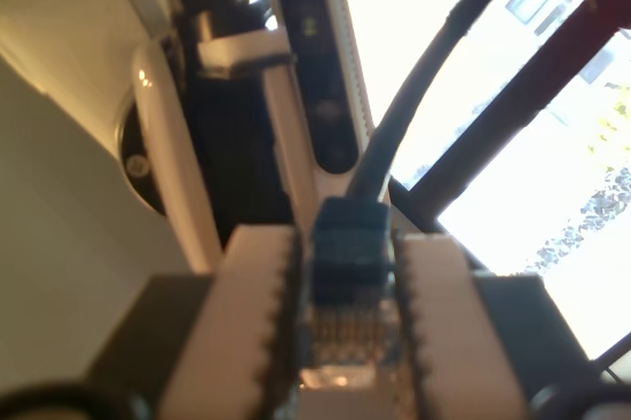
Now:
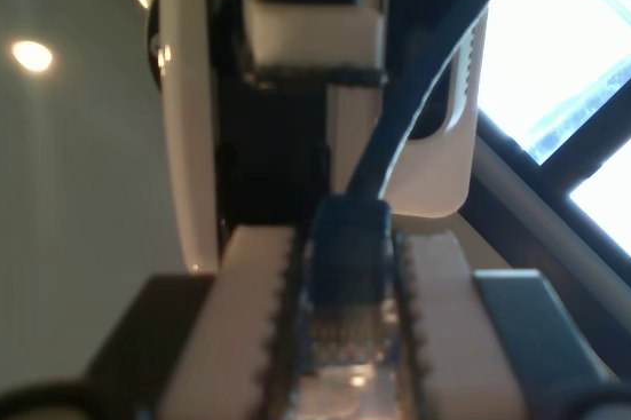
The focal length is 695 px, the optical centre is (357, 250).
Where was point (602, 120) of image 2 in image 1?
[466, 146]
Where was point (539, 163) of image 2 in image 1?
[408, 188]
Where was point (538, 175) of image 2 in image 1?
[409, 200]
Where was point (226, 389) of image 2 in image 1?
on the gripper
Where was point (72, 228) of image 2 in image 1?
out of view
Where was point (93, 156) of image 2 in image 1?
out of view
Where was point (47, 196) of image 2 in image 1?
out of view
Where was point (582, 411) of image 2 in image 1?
on the gripper
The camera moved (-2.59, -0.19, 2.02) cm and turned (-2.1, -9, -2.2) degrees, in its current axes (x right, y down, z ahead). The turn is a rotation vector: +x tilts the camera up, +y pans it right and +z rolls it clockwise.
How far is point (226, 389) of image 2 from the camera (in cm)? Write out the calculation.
Same point in image 1: it moves with the camera, so can't triangulate
Depth by eye ≈ 7.7 cm
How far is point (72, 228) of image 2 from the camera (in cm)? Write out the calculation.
Same point in image 1: out of view, so can't triangulate
Depth by eye ≈ 167.3 cm
